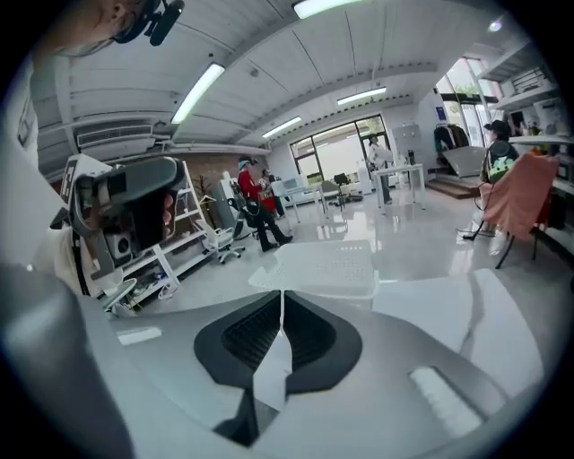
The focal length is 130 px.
At what distance from the camera does pixel <203, 151> appear? approx. 2.89 m
Guess how far pixel <232, 131> is from the lens. approx. 3.23 m
How far away does pixel <356, 253> sit from the point where this was shot? approx. 0.44 m
How far is pixel <197, 170> from pixel <316, 239>? approx. 3.31 m
If I drew a straight line from pixel <203, 151> to pixel <356, 253>, how long would it be? approx. 3.92 m
From where this photo was taken, how far away is pixel <379, 164>? approx. 2.53 m
